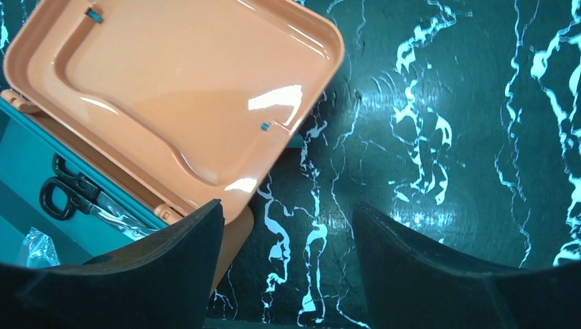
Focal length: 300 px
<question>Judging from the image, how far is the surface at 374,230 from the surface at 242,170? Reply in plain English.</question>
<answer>Looks like 117 mm.</answer>
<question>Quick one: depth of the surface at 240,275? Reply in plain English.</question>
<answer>Its depth is about 318 mm.</answer>
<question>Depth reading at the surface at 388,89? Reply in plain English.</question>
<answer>272 mm or so.</answer>
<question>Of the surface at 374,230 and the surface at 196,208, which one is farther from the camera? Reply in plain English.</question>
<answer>I think the surface at 196,208.</answer>
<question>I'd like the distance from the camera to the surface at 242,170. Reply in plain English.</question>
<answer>Around 205 mm.</answer>
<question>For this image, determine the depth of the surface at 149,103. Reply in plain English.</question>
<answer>About 225 mm.</answer>
